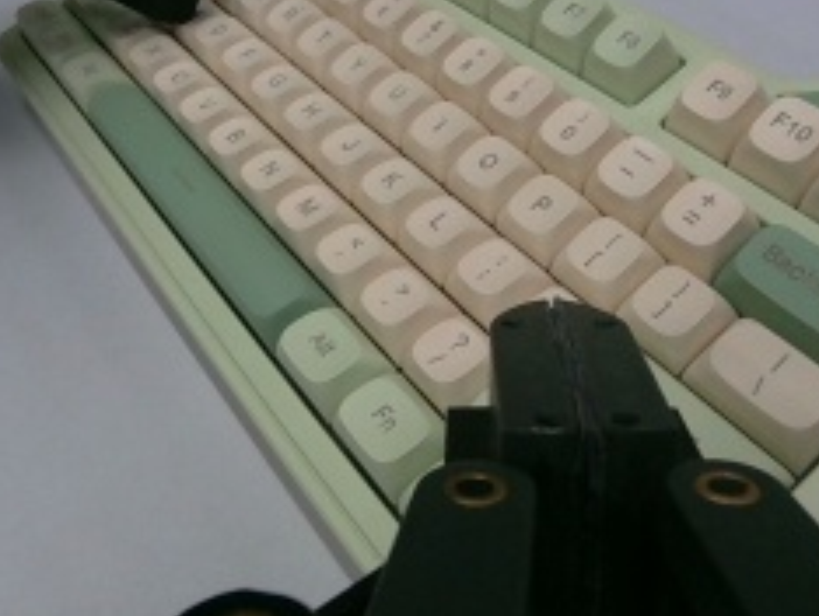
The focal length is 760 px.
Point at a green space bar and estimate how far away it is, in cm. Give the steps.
Pixel: (260, 278)
Endpoints: (174, 230), (228, 185)
Apparent size = √((228 − 174)² + (230 − 185)²) = 70 px
Physical size ≈ 1.7 cm
Depth = focal length × physical size / apparent size = 760 × 1.7 / 70 = 18.5 cm
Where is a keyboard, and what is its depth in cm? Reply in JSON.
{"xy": [428, 141], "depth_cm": 18.6}
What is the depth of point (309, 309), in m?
0.17
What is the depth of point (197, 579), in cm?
16.4
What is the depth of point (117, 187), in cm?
20.8
